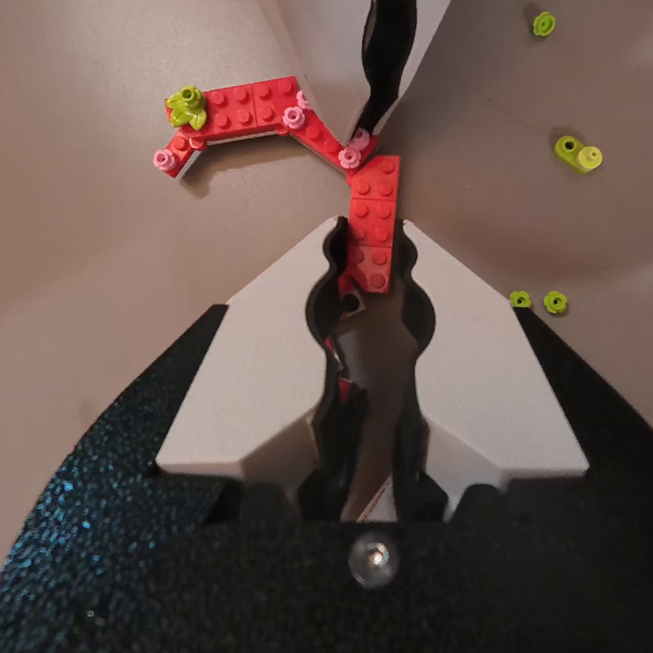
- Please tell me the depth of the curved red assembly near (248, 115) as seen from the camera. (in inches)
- 5.6 in
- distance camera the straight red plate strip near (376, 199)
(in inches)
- 5.5 in
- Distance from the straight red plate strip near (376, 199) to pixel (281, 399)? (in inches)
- 3.5 in
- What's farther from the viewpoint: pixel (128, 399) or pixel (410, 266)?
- Pixel (410, 266)
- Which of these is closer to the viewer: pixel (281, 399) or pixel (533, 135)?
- Pixel (281, 399)
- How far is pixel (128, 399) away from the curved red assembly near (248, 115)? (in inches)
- 4.3 in
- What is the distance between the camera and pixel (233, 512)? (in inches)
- 2.7 in
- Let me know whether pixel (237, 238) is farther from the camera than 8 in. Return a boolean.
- False
